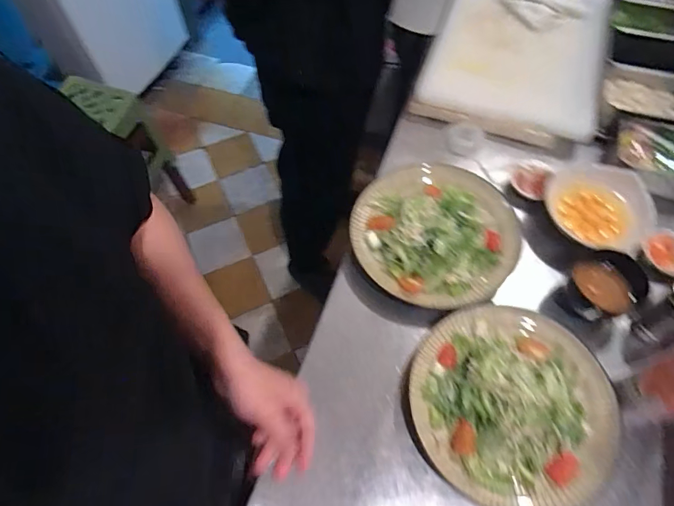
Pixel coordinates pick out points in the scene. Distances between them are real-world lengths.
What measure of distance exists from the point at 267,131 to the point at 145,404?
160.7 cm

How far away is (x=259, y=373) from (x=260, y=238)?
1194 mm

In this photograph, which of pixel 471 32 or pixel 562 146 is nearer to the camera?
pixel 562 146

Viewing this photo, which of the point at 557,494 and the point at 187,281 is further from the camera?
the point at 557,494

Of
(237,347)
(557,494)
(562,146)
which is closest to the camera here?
(237,347)

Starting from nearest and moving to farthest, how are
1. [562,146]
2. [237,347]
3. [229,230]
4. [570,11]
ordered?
[237,347], [562,146], [570,11], [229,230]

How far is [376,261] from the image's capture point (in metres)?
0.615

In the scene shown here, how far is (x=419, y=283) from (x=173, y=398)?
351 mm

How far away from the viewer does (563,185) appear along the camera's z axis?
65.9cm

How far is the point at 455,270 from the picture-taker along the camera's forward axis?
57.7 centimetres

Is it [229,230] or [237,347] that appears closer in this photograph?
[237,347]

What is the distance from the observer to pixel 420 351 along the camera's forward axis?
54.9cm

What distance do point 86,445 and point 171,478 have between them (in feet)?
0.240

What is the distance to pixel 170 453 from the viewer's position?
1.155 feet

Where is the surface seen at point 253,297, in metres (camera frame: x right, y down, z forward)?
(-0.289, 0.153, 1.462)

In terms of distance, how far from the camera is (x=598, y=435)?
499 millimetres

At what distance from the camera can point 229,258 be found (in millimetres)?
1537

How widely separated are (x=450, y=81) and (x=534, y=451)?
67.3 cm

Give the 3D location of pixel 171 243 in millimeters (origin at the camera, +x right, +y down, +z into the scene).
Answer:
(-163, -9, 418)

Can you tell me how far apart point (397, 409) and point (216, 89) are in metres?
1.758

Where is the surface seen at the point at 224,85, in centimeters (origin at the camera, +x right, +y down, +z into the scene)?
(-49.8, -74.1, 188.7)

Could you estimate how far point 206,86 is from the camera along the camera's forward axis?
1906mm

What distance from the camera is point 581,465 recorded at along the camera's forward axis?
48.0cm
